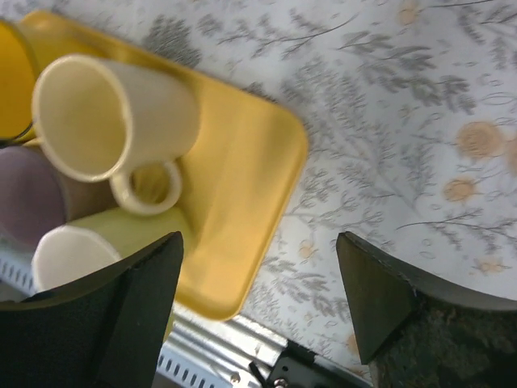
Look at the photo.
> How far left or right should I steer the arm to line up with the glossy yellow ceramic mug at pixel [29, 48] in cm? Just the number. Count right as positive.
-16.1
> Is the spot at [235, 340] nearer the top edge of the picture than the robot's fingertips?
no
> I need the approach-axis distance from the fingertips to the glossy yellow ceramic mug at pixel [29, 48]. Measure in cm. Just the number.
13.6
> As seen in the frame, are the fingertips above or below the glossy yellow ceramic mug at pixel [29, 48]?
below
